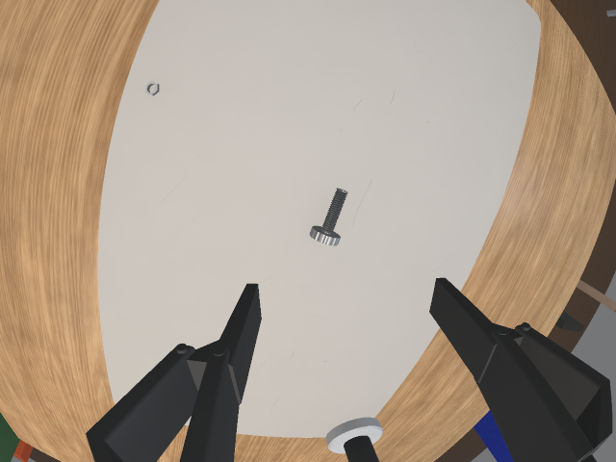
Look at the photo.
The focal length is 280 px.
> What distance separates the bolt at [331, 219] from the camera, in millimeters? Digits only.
209
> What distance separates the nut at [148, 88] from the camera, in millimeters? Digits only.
161
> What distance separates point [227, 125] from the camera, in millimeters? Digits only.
186
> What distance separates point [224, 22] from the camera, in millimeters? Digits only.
157
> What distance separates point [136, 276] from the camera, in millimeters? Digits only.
209
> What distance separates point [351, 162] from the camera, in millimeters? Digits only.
212
